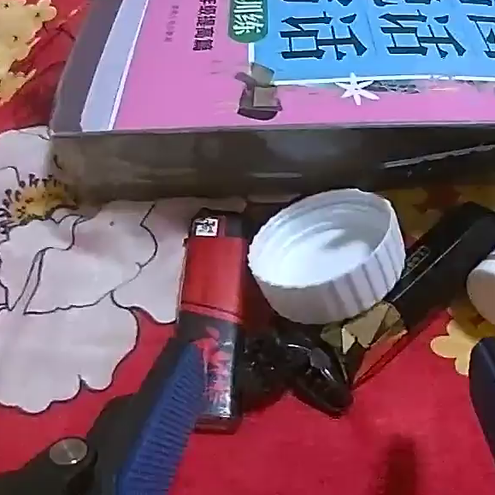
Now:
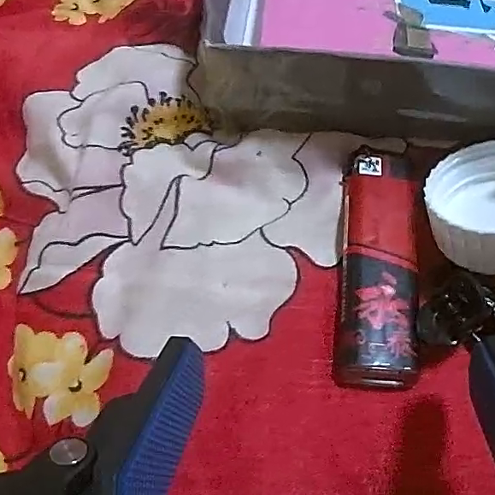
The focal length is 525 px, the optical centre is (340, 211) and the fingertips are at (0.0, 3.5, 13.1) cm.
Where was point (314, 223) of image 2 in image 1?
[158, 283]
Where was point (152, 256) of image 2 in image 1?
[19, 320]
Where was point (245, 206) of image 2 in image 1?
[102, 272]
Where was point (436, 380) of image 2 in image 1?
[262, 422]
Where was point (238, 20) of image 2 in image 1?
[100, 99]
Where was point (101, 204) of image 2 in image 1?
out of view
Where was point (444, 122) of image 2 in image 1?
[281, 178]
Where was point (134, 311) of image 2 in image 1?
[3, 368]
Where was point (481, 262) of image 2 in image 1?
[297, 313]
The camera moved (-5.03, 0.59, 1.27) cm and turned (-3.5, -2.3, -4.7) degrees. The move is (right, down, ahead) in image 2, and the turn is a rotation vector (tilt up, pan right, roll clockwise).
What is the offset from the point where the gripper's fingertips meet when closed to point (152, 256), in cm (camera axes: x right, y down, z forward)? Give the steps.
Same point in image 1: (19, 320)
Lens distortion: too large to triangulate
Estimated depth: about 14.9 cm
Right of the camera: about -5.6 cm
Down from the camera: about 1.3 cm
Offset = (right, down, depth) - fingertips = (-5.6, 1.3, 14.9) - (0.0, 3.5, 13.1) = (-5.6, -2.2, 1.8) cm
Between the fingers? no
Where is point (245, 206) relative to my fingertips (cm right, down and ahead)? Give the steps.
Same point in image 1: (102, 272)
Lens distortion: too large to triangulate
Estimated depth: about 16.5 cm
Right of the camera = (x - centre x) * depth / focal length = (245 - 340) * 16.5 / 525 = -3.0 cm
Down from the camera = (y - centre y) * depth / focal length = (206 - 211) * 16.5 / 525 = -0.2 cm
Offset = (right, down, depth) - fingertips = (-3.0, -0.2, 16.5) - (0.0, 3.5, 13.1) = (-3.0, -3.7, 3.4) cm
Between the fingers? no
